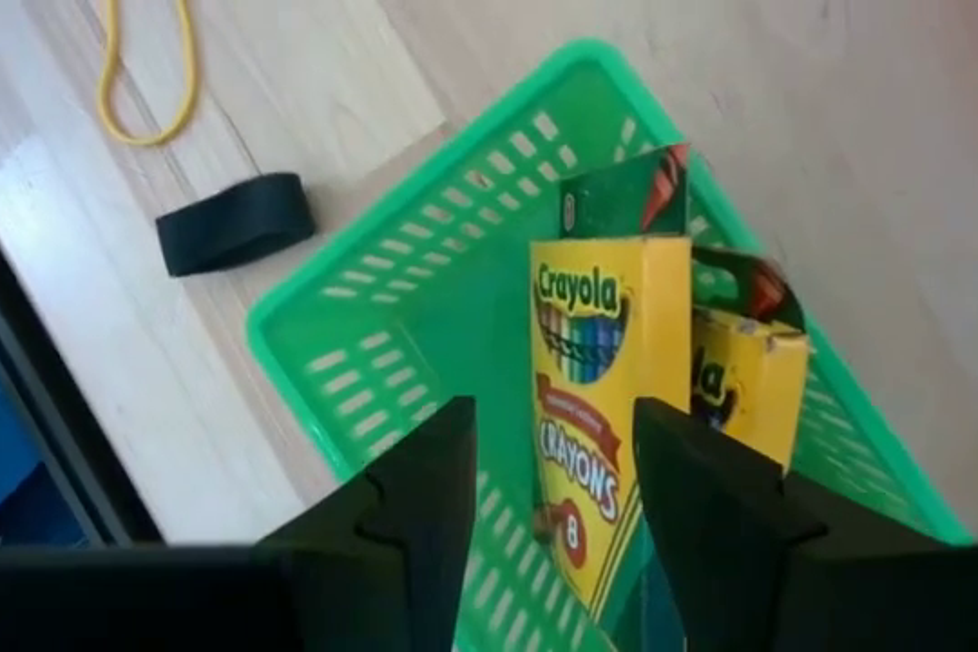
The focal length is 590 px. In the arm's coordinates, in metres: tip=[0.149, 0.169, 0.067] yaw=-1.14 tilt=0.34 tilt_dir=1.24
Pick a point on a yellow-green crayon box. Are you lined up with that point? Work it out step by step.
Yellow-green crayon box: at (611, 283)
Going straight down, the gripper lands at: (584, 384)
Offset right in the image ≈ 0.006 m
Offset up in the image ≈ 0.025 m
Image right, in the arm's axes = (cos(yaw), sin(yaw)) = (cos(-1.14), sin(-1.14)) = (0.418, -0.909)
Image up, in the arm's axes = (-sin(yaw), cos(yaw)) = (0.909, 0.418)
Move = offset right × image right + offset up × image up = 0.006 × (0.418, -0.909) + 0.025 × (0.909, 0.418) = (0.025, 0.005) m
New position = tip + move = (0.149, 0.169) + (0.025, 0.005) = (0.174, 0.174) m
Distance to move = √(0.025² + 0.005²) = 0.025 m
Lined up (within 0.02 m)? 0.025 ≥ 0.02, so no
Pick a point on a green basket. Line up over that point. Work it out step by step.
Green basket: at (390, 332)
Going straight down, the gripper lands at: (584, 384)
Offset right in the image ≈ -0.068 m
Offset up in the image ≈ 0.005 m
Image right, in the arm's axes = (cos(yaw), sin(yaw)) = (cos(-1.14), sin(-1.14)) = (0.418, -0.909)
Image up, in the arm's axes = (-sin(yaw), cos(yaw)) = (0.909, 0.418)
Move = offset right × image right + offset up × image up = -0.068 × (0.418, -0.909) + 0.005 × (0.909, 0.418) = (-0.024, 0.064) m
New position = tip + move = (0.149, 0.169) + (-0.024, 0.064) = (0.125, 0.233) m
Distance to move = √((-0.024)² + 0.064²) = 0.068 m
Lined up already (within 0.02 m)? 0.068 ≥ 0.02, so no
